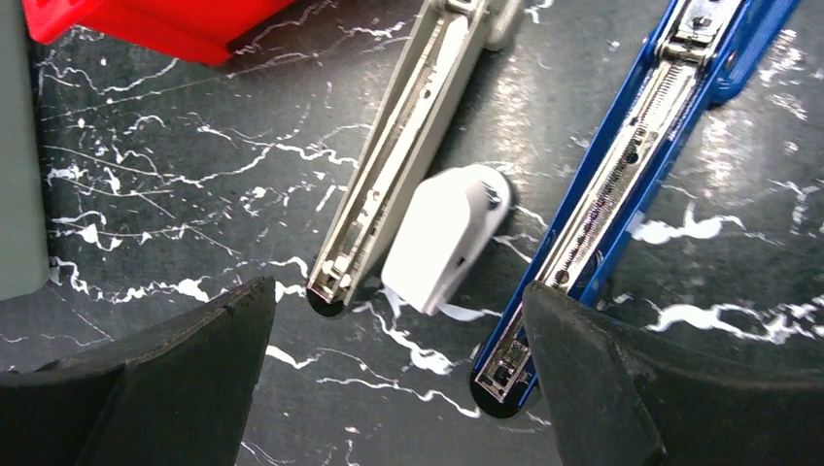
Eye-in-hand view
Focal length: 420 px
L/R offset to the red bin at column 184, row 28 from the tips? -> left by 10.6 centimetres
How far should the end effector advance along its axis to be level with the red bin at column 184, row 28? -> 12.8 centimetres
